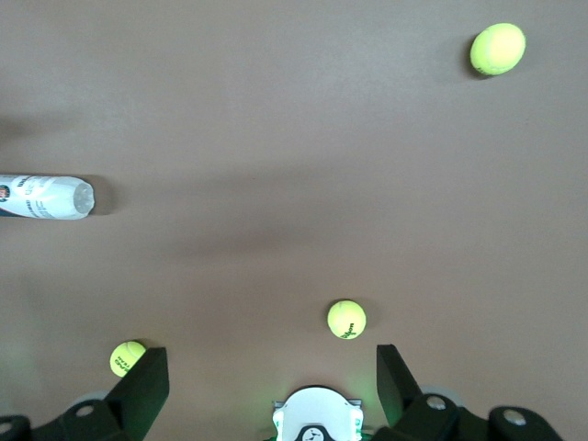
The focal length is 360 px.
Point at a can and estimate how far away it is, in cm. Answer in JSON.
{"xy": [46, 197], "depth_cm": 57.7}
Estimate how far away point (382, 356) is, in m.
0.14
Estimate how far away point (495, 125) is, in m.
0.56
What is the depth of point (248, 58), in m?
0.56
